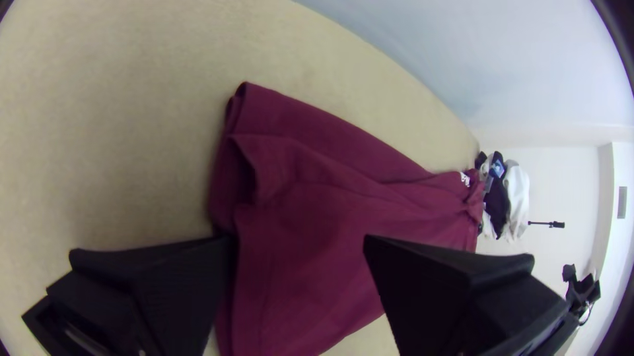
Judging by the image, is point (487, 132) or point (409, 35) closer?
point (409, 35)

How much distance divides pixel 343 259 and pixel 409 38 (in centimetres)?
41.6

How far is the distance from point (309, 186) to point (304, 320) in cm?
8.4

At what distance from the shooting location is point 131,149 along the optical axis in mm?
80

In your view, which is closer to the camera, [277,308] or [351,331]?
[277,308]

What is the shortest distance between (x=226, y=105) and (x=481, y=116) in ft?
3.446

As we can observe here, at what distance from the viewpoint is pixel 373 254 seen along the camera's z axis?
9.5cm

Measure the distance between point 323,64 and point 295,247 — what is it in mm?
127

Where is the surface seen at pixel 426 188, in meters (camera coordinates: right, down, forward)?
(0.144, 0.007, 0.234)

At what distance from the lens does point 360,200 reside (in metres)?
0.145

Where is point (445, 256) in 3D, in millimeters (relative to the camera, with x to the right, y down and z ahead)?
(44, 23, 57)

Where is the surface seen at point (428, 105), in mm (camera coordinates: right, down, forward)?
(191, -115, 288)

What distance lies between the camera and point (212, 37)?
3.95 inches

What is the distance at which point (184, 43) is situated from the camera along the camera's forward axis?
91mm

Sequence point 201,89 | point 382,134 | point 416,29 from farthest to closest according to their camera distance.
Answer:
point 416,29 → point 382,134 → point 201,89

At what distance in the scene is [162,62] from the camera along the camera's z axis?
8.5cm

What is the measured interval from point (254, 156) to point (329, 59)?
104 mm

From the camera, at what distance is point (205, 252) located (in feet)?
0.243

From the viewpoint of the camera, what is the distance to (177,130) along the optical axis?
0.094 metres

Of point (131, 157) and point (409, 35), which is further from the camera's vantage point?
point (409, 35)

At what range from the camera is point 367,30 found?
1.077 feet

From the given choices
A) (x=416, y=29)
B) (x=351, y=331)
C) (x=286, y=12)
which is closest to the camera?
(x=286, y=12)

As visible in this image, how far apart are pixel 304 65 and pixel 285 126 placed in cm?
5.3
